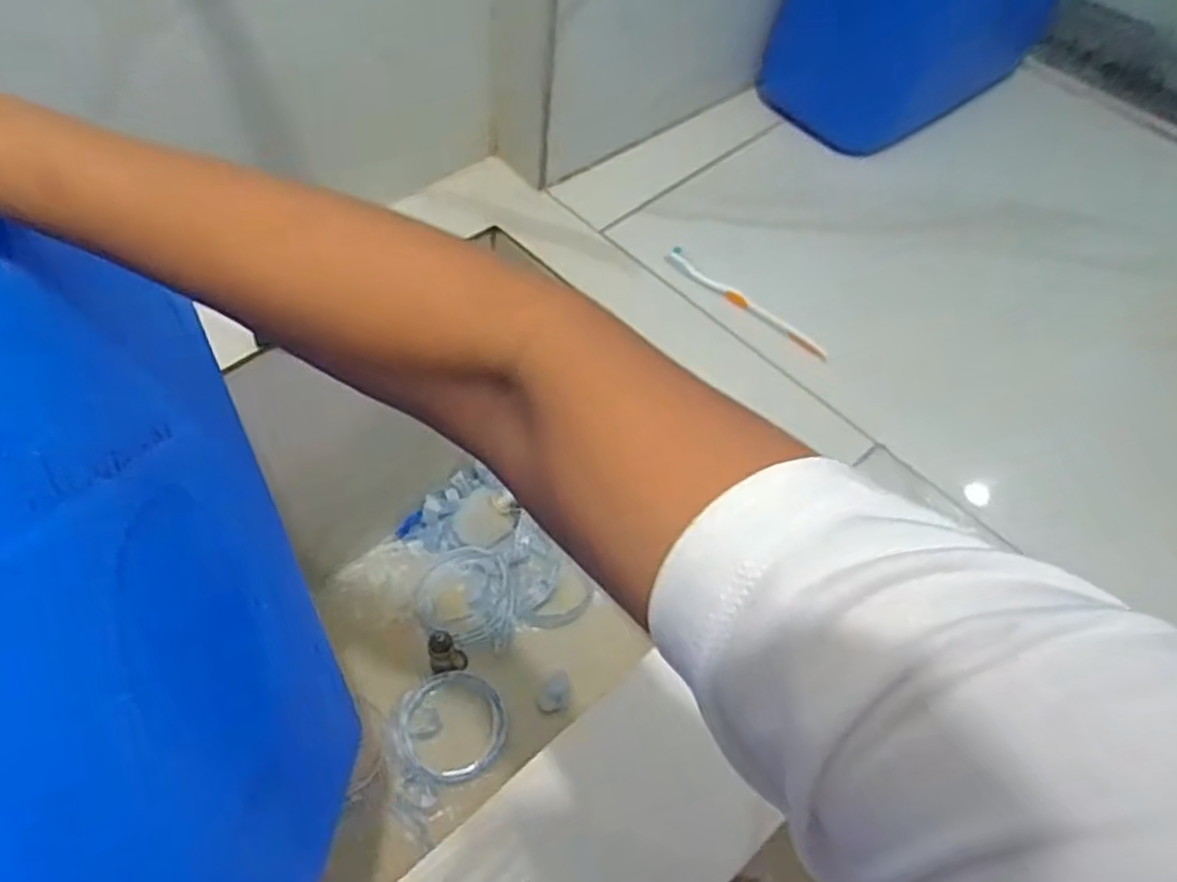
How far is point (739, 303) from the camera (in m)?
0.696
